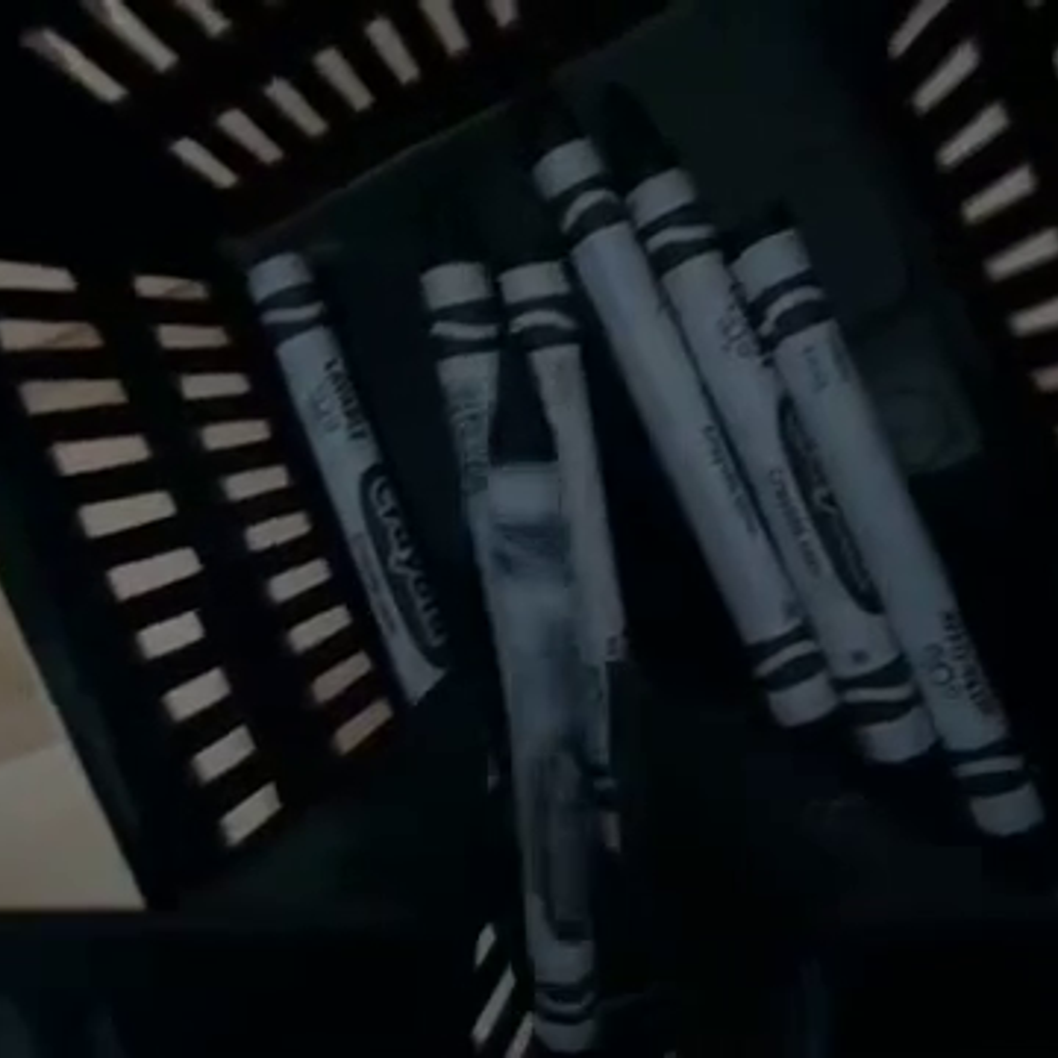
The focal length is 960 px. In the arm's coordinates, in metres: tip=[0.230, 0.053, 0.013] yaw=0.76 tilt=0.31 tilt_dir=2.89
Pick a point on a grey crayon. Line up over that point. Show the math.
Grey crayon: pixel (545, 771)
Going straight down, the gripper lands at: (563, 693)
Error right in the image ≈ -0.002 m
Error up in the image ≈ -0.009 m
Image right, in the arm's axes = (cos(yaw), sin(yaw)) = (cos(0.76), sin(0.76)) = (0.725, 0.689)
Image up, in the arm's axes = (-sin(yaw), cos(yaw)) = (-0.689, 0.725)
Move = error right × image right + error up × image up = -0.002 × (0.725, 0.689) + (-0.009) × (-0.689, 0.725) = (0.005, -0.008) m
New position = tip + move = (0.230, 0.053) + (0.005, -0.008) = (0.235, 0.045) m
Distance to move = √(0.005² + (-0.008)²) = 0.009 m
Lined up to begin with (within 0.02 m)? 0.009 < 0.02, so yes
